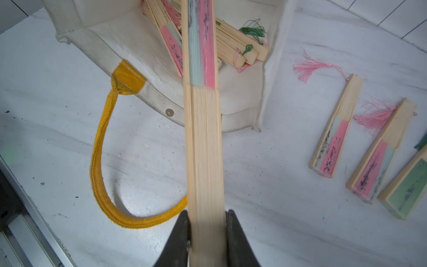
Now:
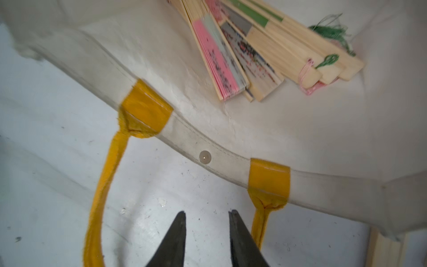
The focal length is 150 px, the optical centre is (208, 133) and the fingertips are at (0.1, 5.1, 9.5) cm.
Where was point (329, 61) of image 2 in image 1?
[248, 49]
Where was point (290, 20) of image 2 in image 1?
[225, 24]
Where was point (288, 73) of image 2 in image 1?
[225, 58]
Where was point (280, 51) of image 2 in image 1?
[219, 44]
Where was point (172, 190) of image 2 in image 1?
[153, 137]
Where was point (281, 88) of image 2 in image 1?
[223, 69]
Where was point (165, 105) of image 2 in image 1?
[141, 77]
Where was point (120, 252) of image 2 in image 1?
[119, 180]
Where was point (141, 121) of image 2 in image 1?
[125, 84]
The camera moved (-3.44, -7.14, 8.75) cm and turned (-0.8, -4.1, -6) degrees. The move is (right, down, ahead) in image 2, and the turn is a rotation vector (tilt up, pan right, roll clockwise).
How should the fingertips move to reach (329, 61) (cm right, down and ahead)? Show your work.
Match in image 1: (248, 49)
Lens distortion: small
Without the rotation = (248, 49) rotated by (0.8, 4.1, 6) degrees = (269, 50)
Parallax in x = 269 - 329 = -60 px
Pixels from centre = 269 - 208 = 61 px
Depth = (focal length * move right - pixels from centre * move ahead) / parallax = (150 * (-3.44) - 61 * 8.75) / (-60) = (-516 - 533.75) / (-60) = -1049.75 / (-60) = 17.5 cm
Right of the camera ~ 14.1 cm
Down from the camera ~ -7.9 cm
Offset = (right, down, depth) - fingertips = (14.1, -7.9, 17.5) - (0.1, 5.1, 9.5) = (14.0, -13.0, 8.0) cm
Between the fingers? no
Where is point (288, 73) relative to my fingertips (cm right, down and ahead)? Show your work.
Match in image 1: (225, 58)
Lens distortion: small
Without the rotation = (225, 58) rotated by (0.8, 4.1, 6) degrees = (244, 57)
Parallax in x = 244 - 288 = -44 px
Pixels from centre = 244 - 208 = 36 px
Depth = (focal length * move right - pixels from centre * move ahead) / parallax = (150 * (-3.44) - 36 * 8.75) / (-44) = (-516 - 315) / (-44) = -831 / (-44) = 18.9 cm
Right of the camera ~ 10.1 cm
Down from the camera ~ -7.1 cm
Offset = (right, down, depth) - fingertips = (10.1, -7.1, 18.9) - (0.1, 5.1, 9.5) = (10.0, -12.2, 9.4) cm
Between the fingers? no
